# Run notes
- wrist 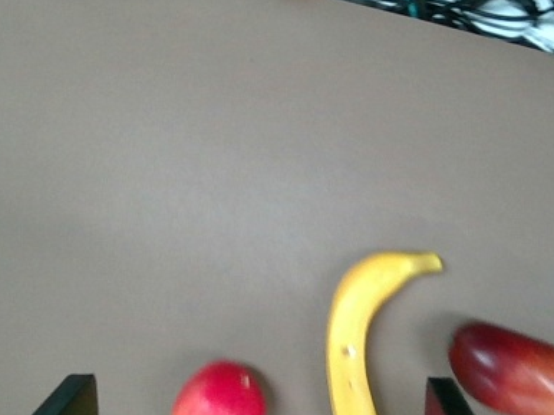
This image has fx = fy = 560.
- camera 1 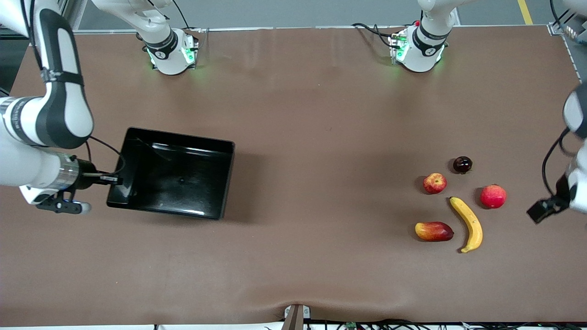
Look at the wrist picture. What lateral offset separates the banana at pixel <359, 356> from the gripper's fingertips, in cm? Right by 6.2 centimetres.
